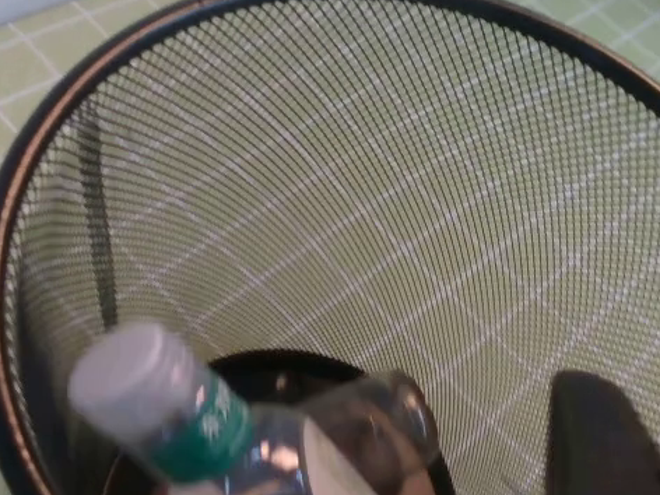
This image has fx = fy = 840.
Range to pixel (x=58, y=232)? 242 millimetres
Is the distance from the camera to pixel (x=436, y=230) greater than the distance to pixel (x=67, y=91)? yes
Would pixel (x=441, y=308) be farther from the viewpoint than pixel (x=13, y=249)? yes
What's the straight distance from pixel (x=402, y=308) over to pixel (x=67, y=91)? 312 millimetres
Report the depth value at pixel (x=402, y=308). 516 millimetres
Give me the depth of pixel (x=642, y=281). 563 millimetres
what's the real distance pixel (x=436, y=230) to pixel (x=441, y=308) 59 millimetres
